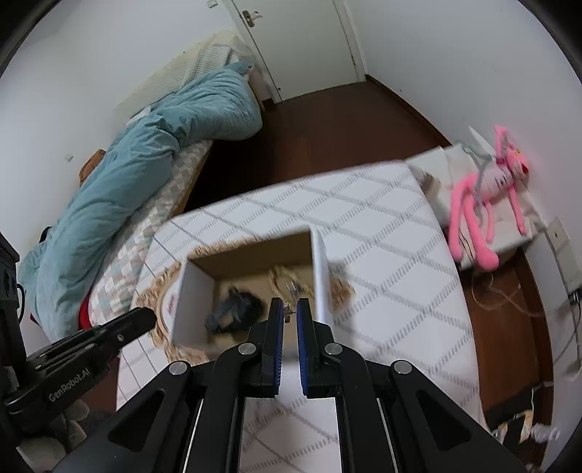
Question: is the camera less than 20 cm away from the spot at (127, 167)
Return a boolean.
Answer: False

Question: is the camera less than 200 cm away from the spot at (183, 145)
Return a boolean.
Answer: True

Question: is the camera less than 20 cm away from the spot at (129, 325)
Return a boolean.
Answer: True

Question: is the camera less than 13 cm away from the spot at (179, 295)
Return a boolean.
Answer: False

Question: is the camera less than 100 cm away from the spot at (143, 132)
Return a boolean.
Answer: True

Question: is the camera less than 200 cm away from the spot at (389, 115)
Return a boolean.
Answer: True

